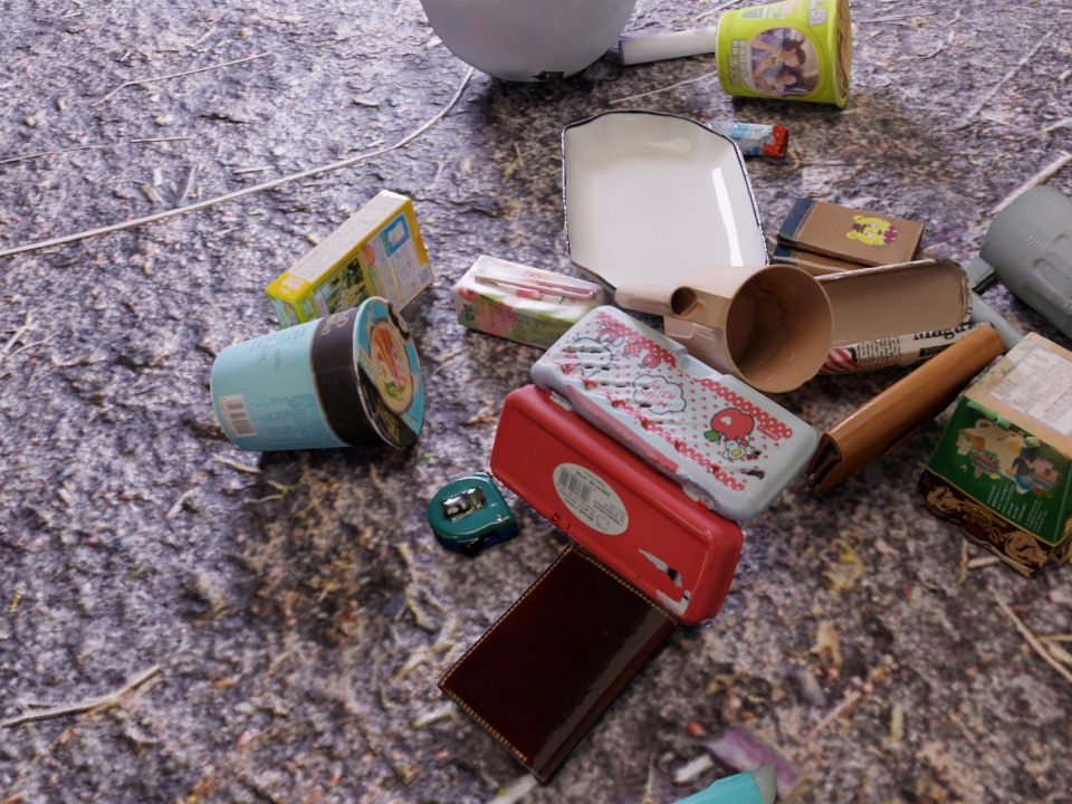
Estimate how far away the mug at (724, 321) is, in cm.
70.4
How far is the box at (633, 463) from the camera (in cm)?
66.1
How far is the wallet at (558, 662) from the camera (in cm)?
61.6
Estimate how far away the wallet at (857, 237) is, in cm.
86.2
